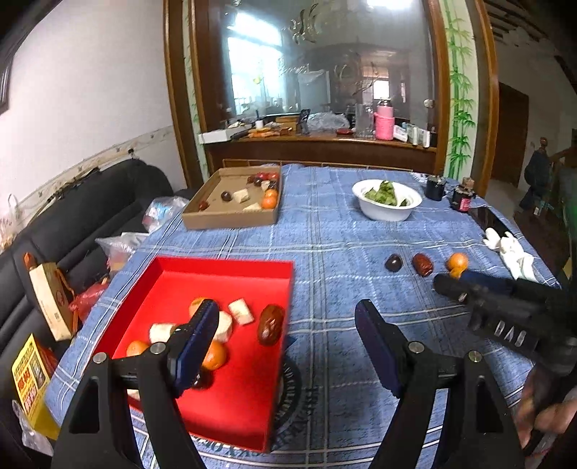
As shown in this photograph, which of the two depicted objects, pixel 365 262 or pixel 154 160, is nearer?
pixel 365 262

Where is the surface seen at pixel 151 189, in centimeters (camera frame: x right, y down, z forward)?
(-79.2, -30.9, 109.6)

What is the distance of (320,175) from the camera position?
66.0 cm

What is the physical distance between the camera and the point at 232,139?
3.281 feet

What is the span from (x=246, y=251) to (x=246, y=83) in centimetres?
112.2

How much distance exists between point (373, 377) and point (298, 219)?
34.0cm

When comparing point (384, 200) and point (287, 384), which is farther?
point (384, 200)

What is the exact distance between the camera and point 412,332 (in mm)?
223

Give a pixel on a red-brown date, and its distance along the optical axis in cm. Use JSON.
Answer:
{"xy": [423, 264], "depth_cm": 28.9}

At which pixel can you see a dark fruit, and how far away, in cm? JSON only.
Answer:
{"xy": [392, 262], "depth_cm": 30.6}

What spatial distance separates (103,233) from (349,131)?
4.206ft

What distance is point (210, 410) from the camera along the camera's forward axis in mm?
166

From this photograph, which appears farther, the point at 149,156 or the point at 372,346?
the point at 149,156

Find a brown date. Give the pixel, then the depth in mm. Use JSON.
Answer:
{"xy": [271, 324], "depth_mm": 227}

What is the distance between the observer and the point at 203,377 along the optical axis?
7.48 inches

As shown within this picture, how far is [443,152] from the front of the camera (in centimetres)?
71.0

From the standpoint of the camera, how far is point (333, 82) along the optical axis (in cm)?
85.0

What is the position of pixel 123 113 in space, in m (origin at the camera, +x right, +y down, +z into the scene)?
(-1.060, -0.835, 0.951)

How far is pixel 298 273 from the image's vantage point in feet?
1.083

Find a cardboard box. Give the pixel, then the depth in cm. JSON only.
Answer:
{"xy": [230, 216], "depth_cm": 42.8}

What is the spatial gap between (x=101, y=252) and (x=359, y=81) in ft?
4.770

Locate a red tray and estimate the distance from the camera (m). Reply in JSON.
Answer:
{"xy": [224, 269], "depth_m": 0.321}

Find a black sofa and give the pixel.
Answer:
(83, 224)
